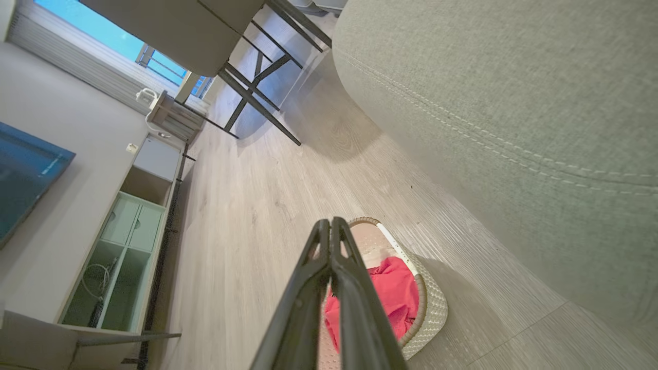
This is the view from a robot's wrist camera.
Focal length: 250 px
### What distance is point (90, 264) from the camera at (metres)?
1.487m

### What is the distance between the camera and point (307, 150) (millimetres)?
1006mm

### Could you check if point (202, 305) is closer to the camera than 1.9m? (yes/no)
Yes

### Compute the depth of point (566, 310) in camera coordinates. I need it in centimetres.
32.2cm

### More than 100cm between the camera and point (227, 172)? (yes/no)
Yes

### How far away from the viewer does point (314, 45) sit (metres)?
1.431m

